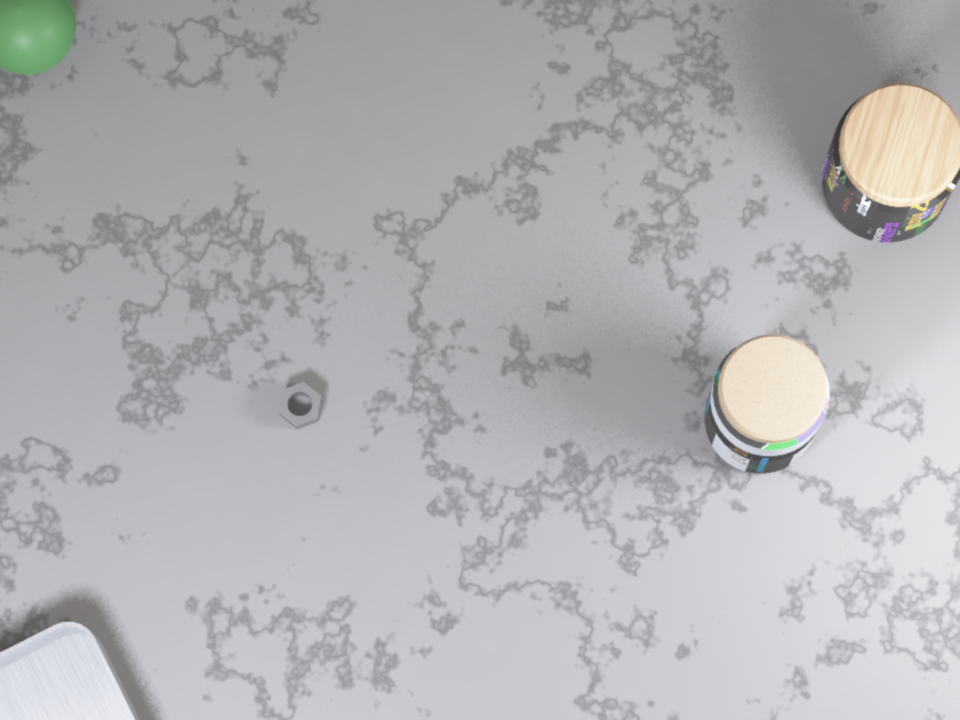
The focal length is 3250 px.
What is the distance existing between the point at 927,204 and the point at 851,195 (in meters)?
0.048

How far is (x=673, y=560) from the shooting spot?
82.94 inches

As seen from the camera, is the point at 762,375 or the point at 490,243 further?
the point at 490,243

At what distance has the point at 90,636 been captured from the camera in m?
2.058

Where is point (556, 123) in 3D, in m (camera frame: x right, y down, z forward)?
(0.051, -0.157, 2.166)

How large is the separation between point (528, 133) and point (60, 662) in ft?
1.524

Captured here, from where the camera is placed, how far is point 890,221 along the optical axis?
6.840ft

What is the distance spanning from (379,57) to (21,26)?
0.239m

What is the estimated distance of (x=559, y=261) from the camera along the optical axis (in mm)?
2147

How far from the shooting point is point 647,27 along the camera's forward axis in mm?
2178

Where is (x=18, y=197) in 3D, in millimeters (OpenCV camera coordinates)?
(-306, -108, 2159)

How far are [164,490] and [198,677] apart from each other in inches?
4.89

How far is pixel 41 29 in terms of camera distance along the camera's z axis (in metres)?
2.119

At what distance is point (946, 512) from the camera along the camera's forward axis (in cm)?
211.1

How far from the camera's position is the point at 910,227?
2106mm
